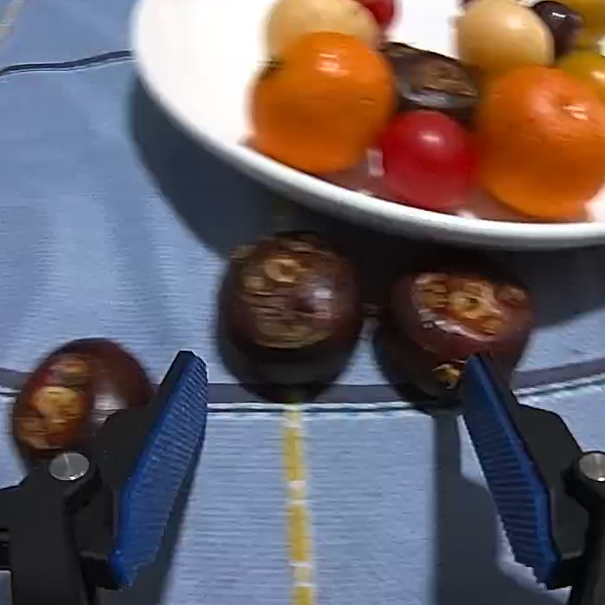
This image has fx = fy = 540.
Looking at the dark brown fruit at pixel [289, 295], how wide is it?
3.5 cm.
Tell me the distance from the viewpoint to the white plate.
21.6 cm.
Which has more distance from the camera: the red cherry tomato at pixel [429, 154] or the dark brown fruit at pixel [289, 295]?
The red cherry tomato.
